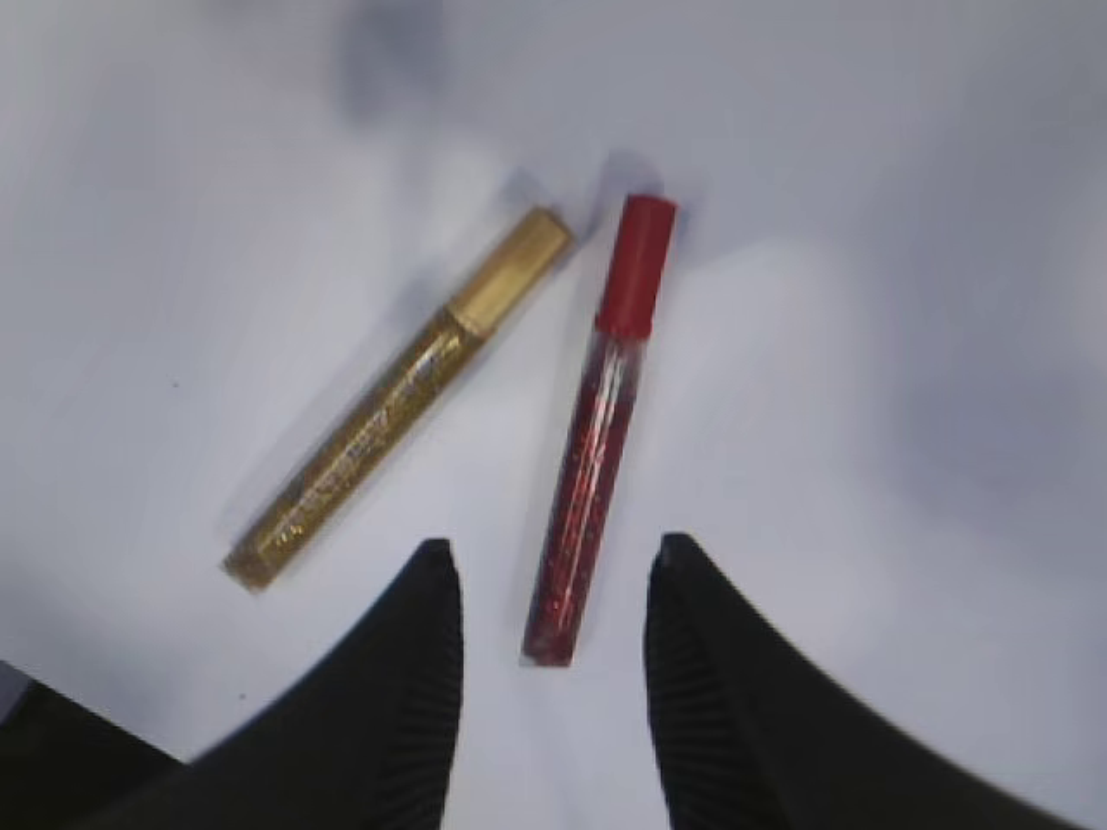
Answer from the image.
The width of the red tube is 0.013 m.
